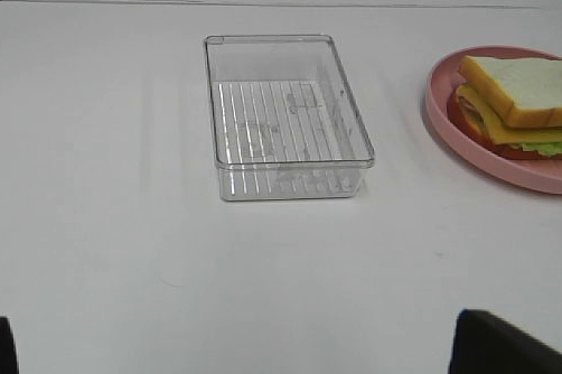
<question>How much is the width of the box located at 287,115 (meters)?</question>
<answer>0.147 m</answer>
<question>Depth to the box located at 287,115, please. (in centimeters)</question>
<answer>56.1 cm</answer>
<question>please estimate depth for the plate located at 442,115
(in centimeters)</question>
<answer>53.2 cm</answer>
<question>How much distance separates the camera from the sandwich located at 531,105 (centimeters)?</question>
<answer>49.4 cm</answer>
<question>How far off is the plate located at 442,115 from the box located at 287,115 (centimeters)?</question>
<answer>14.9 cm</answer>
